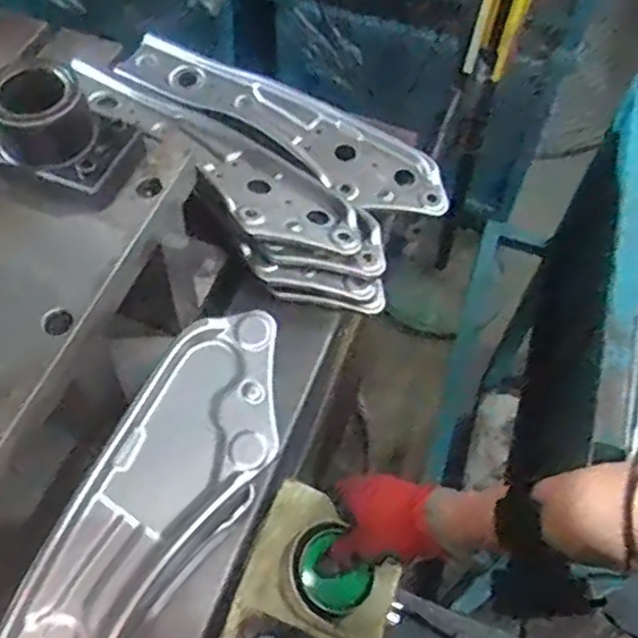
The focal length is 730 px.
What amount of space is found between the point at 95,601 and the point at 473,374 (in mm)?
1423

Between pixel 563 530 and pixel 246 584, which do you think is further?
pixel 246 584

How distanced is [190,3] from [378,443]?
1.223 m

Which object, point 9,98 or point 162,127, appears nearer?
point 9,98

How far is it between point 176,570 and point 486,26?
687 mm

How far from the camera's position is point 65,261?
1.785 feet

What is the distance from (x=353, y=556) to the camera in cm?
63.5

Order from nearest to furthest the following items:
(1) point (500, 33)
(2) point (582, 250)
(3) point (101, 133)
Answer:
(3) point (101, 133) → (1) point (500, 33) → (2) point (582, 250)

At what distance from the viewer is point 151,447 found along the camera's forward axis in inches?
23.33

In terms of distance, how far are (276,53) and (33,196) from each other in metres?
1.581

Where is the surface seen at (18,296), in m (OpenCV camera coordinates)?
(-0.226, -0.017, 0.540)

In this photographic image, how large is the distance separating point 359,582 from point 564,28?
3.872ft

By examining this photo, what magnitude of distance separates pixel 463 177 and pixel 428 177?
102.1cm

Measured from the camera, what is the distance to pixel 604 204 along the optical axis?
1265 mm

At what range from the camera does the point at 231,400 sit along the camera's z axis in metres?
0.578

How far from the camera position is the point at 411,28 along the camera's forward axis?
164.5 cm

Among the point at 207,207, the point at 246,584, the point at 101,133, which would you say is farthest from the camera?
the point at 207,207

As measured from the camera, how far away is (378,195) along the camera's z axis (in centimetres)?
83.5

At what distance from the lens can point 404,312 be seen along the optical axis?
6.793 ft

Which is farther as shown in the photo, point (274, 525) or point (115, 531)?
point (274, 525)

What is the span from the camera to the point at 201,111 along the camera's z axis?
858 mm

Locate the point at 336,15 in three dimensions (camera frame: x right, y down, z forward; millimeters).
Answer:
(43, -751, 1785)

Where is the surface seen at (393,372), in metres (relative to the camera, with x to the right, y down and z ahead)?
(0.201, 0.146, 1.986)
